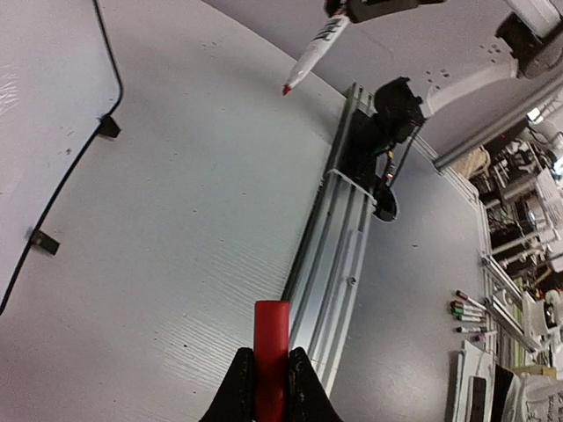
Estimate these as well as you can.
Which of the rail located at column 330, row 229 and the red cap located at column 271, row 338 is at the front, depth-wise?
red cap
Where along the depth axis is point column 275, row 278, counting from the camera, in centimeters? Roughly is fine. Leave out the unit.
36
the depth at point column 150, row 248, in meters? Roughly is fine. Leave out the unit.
0.30
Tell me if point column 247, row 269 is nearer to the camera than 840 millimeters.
Yes
